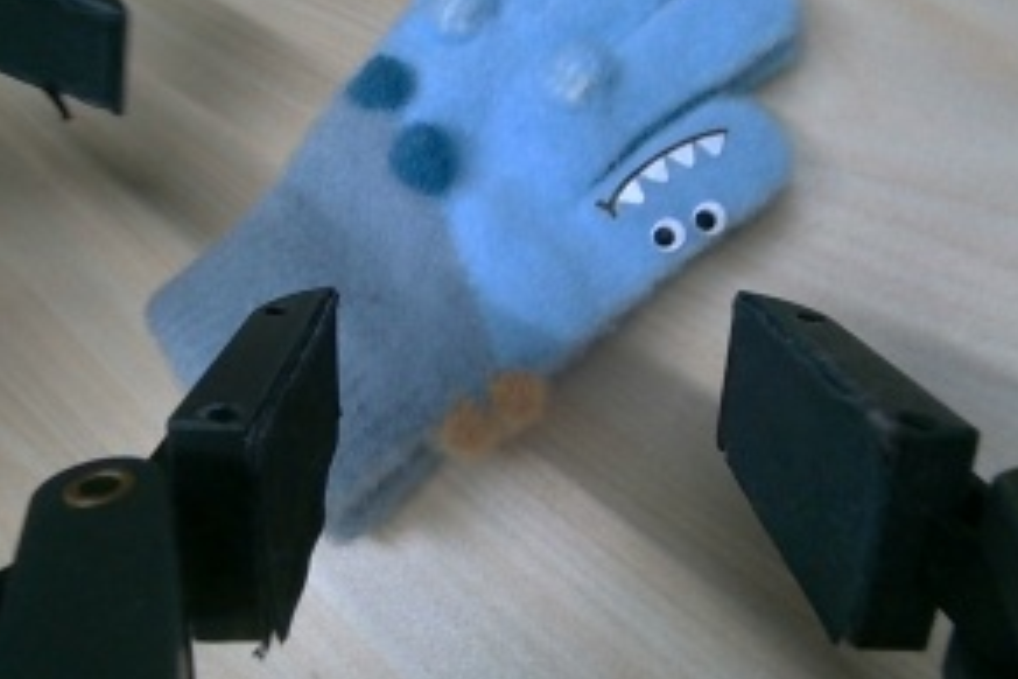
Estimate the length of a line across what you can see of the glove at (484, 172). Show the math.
Real span ≈ 7.0 cm
Edges: (367, 56), (625, 313)
Apparent span = √((625 − 367)² + (313 − 56)²) = 364 px
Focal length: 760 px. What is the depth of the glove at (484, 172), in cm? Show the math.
Depth = focal length × real span ÷ apparent span = 760 × 7.0 ÷ 364 = 14.6 cm
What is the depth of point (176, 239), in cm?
18.7
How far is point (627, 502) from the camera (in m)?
0.128
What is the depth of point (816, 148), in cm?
13.4
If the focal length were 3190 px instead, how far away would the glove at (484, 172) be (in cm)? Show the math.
Depth = focal length × real span ÷ apparent span = 3190 × 7.0 ÷ 364 = 61.3 cm
